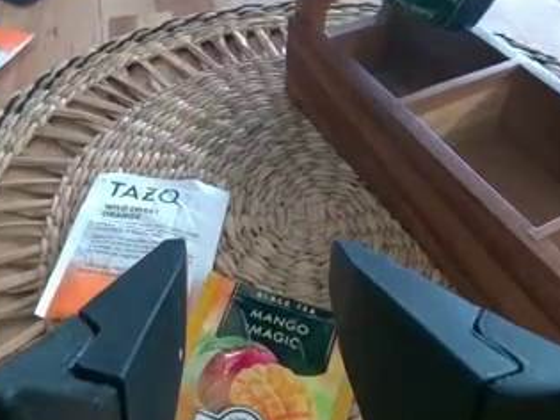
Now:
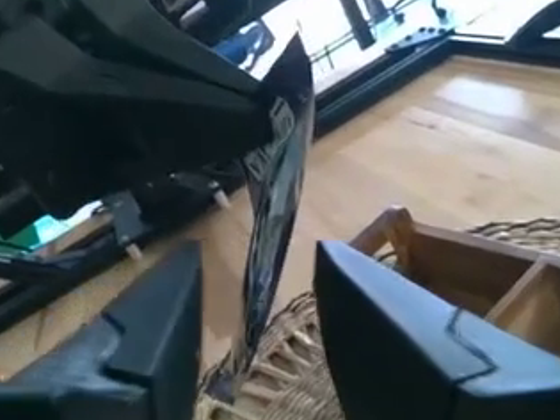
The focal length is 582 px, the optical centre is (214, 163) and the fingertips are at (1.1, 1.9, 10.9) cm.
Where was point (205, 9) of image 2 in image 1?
out of view
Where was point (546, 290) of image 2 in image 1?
[503, 88]
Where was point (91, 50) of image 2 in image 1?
out of view
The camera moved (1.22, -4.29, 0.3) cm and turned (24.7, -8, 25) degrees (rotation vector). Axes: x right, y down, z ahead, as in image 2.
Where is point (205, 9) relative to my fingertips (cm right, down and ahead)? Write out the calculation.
In image 1: out of view, so can't triangulate
Depth ≈ 24.7 cm
Right of the camera = (x - centre x) · depth / focal length = (205 - 214) · 24.7 / 582 = -0.4 cm
Down from the camera = (y - centre y) · depth / focal length = (9 - 163) · 24.7 / 582 = -6.5 cm
Offset = (right, down, depth) - fingertips = (-0.4, -6.5, 24.7) - (1.1, 1.9, 10.9) = (-1.5, -8.4, 13.8) cm
Between the fingers? no
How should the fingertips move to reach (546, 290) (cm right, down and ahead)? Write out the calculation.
In image 1: (503, 88)
Lens distortion: small
Corrected for the turn = (503, 88) rotated by (-24.7, 8, -25) degrees = (599, 195)
Shift in y = 195 - 290 = -95 px
Pixels from centre = 195 - 163 = 32 px
Depth = (focal length · move down - pixels from centre · move ahead) / shift = (582 · (-4.29) - 32 · 0.3) / (-95) = (-2496.78 - 9.6) / (-95) = -2506.38 / (-95) = 26.4 cm
Right of the camera ≈ 15.2 cm
Down from the camera ≈ 5.9 cm
Offset = (right, down, depth) - fingertips = (15.2, 5.9, 26.4) - (1.1, 1.9, 10.9) = (14.1, 4.0, 15.5) cm
Between the fingers? no
